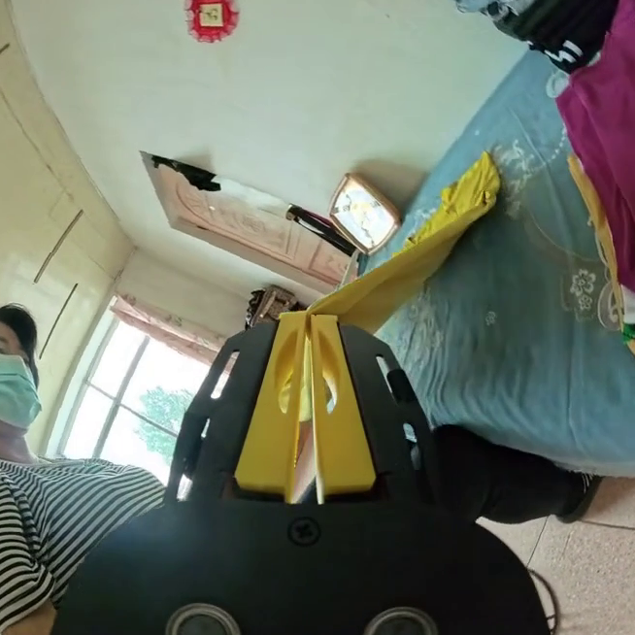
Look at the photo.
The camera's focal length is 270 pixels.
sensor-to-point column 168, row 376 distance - 336 cm
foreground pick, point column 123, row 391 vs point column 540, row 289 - Point column 540, row 289
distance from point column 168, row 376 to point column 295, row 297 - 215 cm
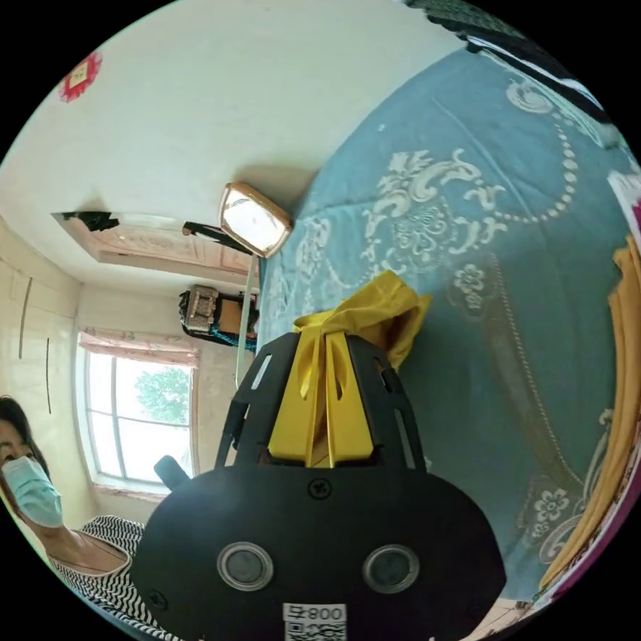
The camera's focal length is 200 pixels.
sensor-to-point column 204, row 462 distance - 259 cm
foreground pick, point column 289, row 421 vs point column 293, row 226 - Point column 289, row 421
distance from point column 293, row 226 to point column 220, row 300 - 194 cm
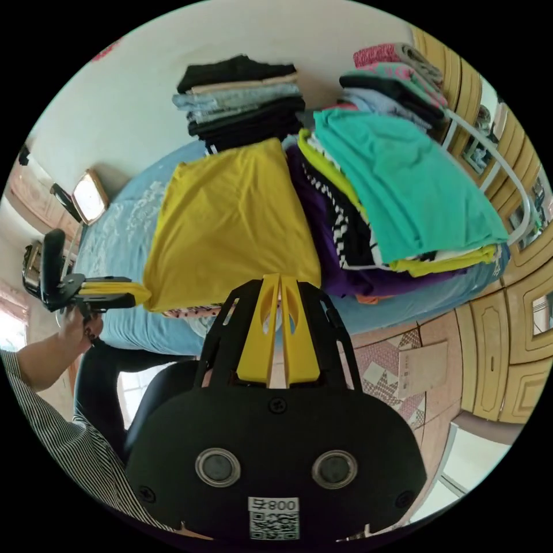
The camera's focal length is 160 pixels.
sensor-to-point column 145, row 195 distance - 51 cm
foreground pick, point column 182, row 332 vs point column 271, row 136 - Point column 182, row 332
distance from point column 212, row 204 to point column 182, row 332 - 25 cm
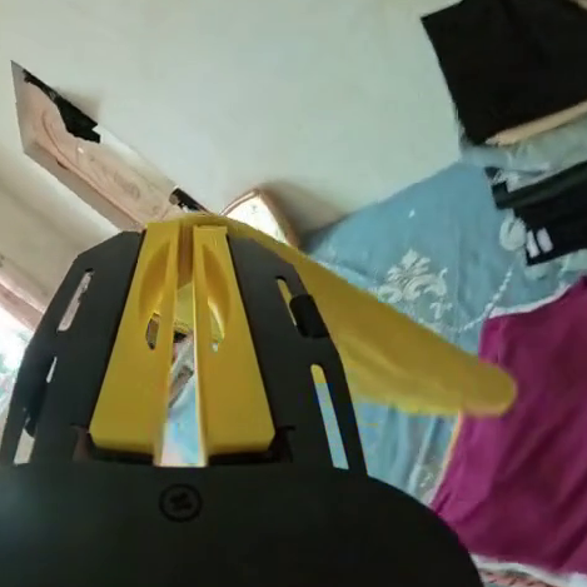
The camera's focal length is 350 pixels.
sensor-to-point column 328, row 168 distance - 125 cm
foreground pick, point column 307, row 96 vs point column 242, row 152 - Point column 307, row 96
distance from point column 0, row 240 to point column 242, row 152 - 300 cm
